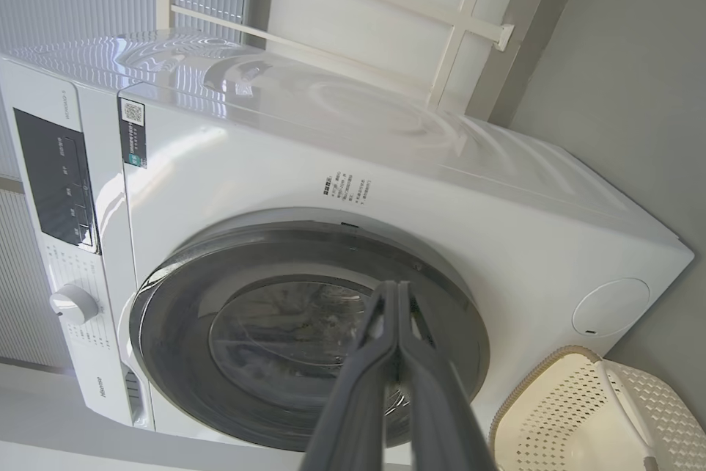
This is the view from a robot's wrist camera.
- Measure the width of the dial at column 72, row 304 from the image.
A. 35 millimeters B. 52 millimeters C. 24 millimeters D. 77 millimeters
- B.
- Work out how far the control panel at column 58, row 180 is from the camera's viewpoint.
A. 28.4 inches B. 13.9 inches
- B.
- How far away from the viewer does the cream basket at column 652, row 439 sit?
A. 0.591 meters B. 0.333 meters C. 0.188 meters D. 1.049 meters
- B.
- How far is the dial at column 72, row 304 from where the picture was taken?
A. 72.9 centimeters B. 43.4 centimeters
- B.
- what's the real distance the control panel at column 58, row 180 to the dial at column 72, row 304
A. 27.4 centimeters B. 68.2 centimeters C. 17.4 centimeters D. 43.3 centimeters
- C.
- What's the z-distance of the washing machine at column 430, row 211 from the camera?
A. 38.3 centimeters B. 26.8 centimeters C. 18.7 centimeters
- A.
